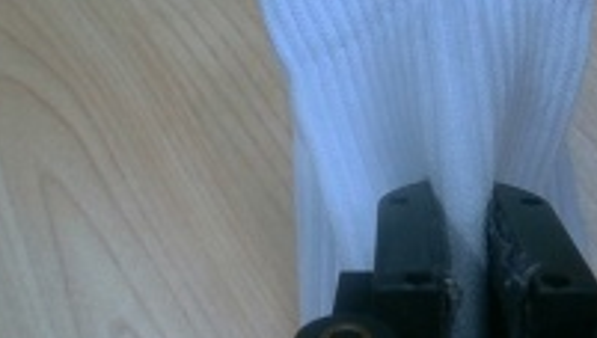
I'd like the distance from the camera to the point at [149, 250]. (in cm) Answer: roughly 17.3 cm
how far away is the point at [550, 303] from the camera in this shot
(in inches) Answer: roughly 2.8 in
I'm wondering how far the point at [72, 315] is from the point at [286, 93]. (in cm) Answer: roughly 8.1 cm
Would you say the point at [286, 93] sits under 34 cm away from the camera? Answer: yes
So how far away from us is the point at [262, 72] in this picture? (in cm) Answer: roughly 19.0 cm
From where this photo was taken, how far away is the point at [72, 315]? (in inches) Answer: roughly 6.6 in
